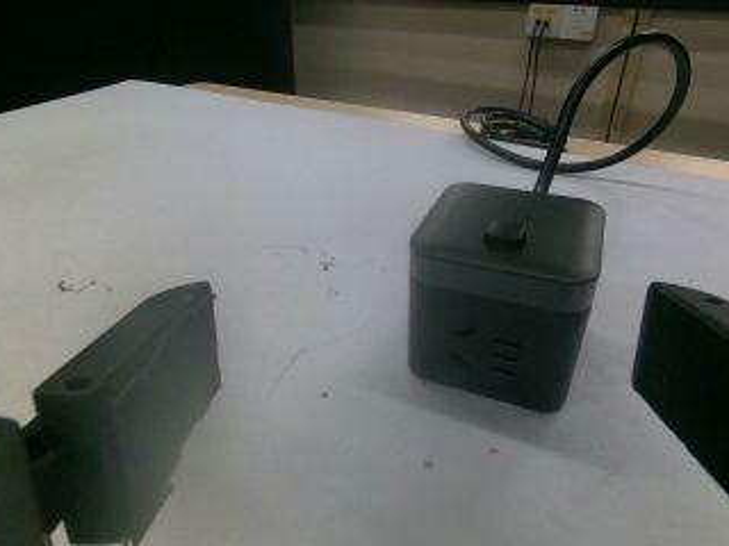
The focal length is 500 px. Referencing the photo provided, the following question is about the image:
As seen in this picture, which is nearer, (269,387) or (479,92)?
(269,387)

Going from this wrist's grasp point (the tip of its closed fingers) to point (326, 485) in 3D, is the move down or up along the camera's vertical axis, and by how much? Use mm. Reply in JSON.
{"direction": "down", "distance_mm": 56}

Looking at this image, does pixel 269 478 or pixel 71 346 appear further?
pixel 71 346

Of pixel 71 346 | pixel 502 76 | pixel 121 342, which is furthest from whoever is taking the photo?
pixel 502 76

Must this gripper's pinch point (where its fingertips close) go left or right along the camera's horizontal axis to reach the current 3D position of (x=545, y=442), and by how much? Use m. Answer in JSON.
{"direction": "right", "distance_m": 0.047}

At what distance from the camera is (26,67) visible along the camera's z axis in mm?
804

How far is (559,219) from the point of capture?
170 mm

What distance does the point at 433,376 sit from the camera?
0.181 m

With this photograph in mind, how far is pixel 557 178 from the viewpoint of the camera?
13.26 inches

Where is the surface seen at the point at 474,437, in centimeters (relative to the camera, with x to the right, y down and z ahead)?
(3.7, 5.5, 16.3)

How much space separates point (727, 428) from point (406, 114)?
502mm

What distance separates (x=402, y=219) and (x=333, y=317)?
9.7cm

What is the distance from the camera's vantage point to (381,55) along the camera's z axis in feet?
5.053

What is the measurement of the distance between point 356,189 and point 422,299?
179 mm

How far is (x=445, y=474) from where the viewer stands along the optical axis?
0.152 metres

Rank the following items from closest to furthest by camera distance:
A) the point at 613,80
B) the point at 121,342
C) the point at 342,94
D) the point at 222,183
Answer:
the point at 121,342 < the point at 222,183 < the point at 613,80 < the point at 342,94

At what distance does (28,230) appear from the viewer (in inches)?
11.70

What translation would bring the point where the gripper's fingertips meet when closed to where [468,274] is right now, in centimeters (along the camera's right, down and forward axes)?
(2.0, -0.8, 4.0)

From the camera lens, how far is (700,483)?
0.477 ft

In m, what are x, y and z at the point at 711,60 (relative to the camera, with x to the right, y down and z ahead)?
(0.834, -0.512, 1.154)

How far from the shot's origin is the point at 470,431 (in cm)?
16.5

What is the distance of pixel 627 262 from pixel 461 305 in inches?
5.37

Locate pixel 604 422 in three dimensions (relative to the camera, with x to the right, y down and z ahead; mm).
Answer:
(82, 51, 166)

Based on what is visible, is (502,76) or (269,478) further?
(502,76)

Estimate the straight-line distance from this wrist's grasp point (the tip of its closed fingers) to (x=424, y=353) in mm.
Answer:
69

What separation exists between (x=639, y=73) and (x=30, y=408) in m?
1.454
